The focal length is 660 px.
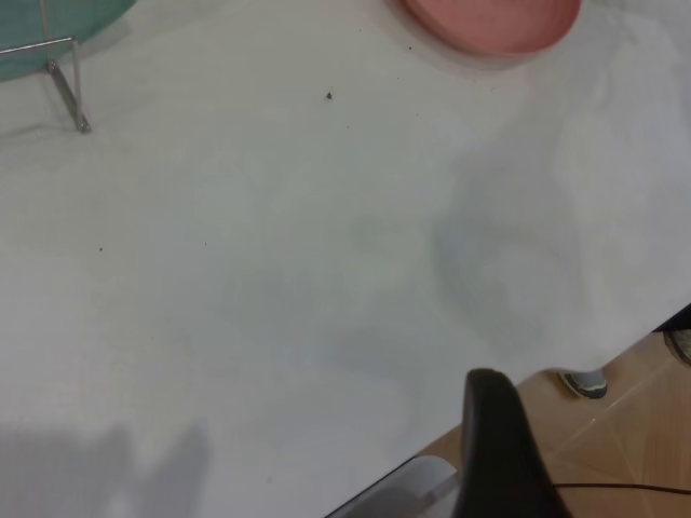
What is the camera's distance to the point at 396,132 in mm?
472

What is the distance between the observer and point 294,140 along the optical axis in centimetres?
43.4

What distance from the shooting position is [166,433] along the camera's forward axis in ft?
1.185

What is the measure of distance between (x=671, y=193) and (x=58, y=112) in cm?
49.2

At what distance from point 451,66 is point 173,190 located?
0.789 feet

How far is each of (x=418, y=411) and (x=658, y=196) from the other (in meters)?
0.308

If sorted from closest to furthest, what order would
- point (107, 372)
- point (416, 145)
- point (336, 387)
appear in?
point (107, 372) < point (336, 387) < point (416, 145)

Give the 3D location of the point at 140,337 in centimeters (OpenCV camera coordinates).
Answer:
(-11.7, 3.9, 36.6)

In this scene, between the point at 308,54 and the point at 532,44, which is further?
the point at 532,44

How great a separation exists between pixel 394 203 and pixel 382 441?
160 mm

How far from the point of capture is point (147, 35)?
0.405 meters

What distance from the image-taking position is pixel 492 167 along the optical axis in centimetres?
50.4

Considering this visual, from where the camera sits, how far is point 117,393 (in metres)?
0.355

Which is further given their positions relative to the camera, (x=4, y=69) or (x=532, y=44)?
(x=532, y=44)

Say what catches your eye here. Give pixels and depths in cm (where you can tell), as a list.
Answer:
- rack wire [62, 82]
- floor [626, 433]: 144.5 cm

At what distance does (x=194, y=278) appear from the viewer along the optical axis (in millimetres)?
386

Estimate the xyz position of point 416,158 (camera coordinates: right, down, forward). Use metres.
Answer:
(0.045, -0.078, 0.474)

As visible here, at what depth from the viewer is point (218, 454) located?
1.216 ft
